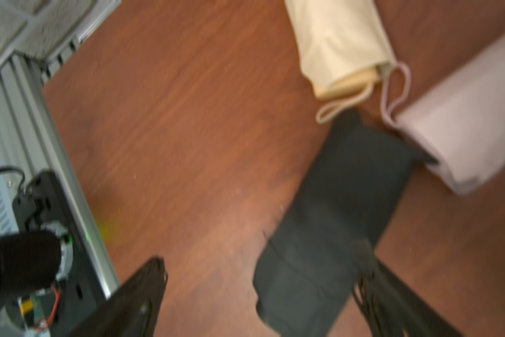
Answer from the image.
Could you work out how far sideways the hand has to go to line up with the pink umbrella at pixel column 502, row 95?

I'd say 15.4 centimeters right.

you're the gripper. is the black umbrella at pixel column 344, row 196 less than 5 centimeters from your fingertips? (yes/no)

no

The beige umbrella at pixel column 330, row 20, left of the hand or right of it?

Hmm, right.

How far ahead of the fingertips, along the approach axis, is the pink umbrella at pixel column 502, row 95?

Approximately 8.2 centimeters.

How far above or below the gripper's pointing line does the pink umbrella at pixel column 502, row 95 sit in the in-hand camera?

Roughly 5.2 centimeters up.

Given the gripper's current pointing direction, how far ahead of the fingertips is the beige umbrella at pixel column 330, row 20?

Something like 14.0 centimeters.

